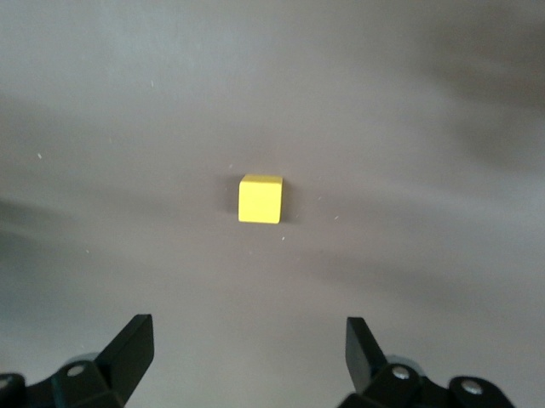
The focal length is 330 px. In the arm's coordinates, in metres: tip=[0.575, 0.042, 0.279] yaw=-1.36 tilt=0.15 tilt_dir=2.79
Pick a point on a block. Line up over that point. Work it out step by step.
Block: pixel (259, 199)
Where the gripper would land: (278, 209)
Gap right in the image ~ -0.023 m
Gap up in the image ~ 0.012 m
Image right, in the arm's axes = (cos(yaw), sin(yaw)) = (cos(-1.36), sin(-1.36)) = (0.209, -0.978)
Image up, in the arm's axes = (-sin(yaw), cos(yaw)) = (0.978, 0.209)
Move = gap right * image right + gap up * image up = -0.023 * (0.209, -0.978) + 0.012 * (0.978, 0.209) = (0.007, 0.025) m
New position = tip + move = (0.575, 0.042) + (0.007, 0.025) = (0.582, 0.067) m
Distance to move = sqrt(0.007**2 + 0.025**2) = 0.026 m
Lined up before the move (within 0.02 m)? 0.026 >= 0.02, so no
